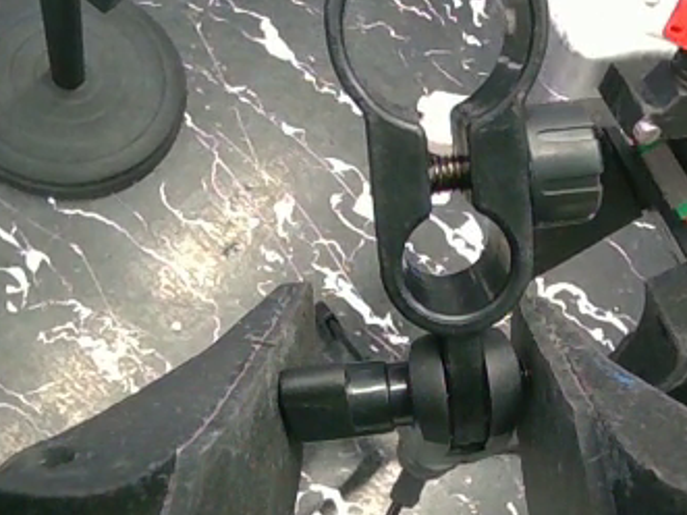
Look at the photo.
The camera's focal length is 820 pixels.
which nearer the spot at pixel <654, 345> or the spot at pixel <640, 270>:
the spot at pixel <654, 345>
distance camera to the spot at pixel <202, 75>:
18 inches
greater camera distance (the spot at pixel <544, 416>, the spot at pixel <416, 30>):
the spot at pixel <416, 30>
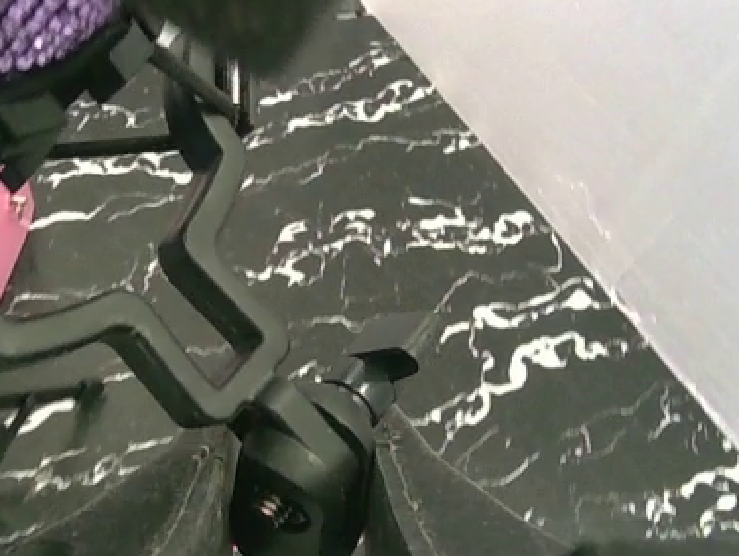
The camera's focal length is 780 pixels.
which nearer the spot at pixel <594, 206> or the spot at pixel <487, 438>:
the spot at pixel <487, 438>
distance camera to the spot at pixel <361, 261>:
22 inches
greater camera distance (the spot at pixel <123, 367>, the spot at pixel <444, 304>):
the spot at pixel <444, 304>
